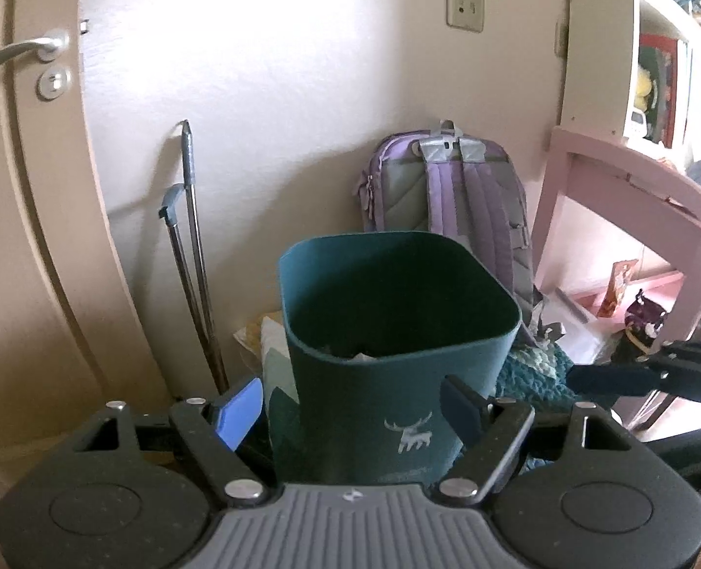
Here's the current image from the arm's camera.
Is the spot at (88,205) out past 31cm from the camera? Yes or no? yes
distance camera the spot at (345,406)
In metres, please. 0.300m
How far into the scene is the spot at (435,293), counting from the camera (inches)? 19.1in
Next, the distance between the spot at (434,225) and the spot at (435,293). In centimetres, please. 15.9cm
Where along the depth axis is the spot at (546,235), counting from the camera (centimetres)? 80.4cm
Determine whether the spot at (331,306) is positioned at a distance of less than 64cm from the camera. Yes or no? yes
